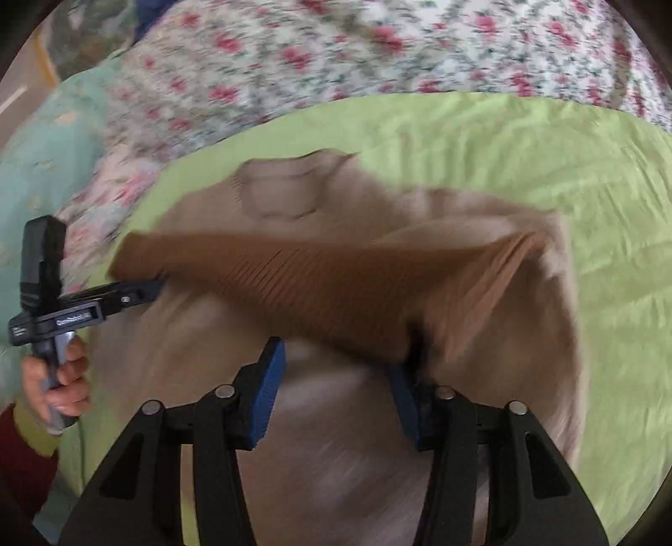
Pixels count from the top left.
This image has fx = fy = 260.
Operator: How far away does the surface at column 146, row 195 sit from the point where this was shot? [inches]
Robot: 18 inches
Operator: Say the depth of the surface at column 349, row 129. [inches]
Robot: 11 inches
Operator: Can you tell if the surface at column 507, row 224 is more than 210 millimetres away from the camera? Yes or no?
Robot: No
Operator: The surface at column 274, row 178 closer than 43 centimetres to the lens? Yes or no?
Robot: Yes
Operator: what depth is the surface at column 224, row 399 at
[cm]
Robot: 7 centimetres
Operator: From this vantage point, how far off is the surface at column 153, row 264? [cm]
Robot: 20 centimetres
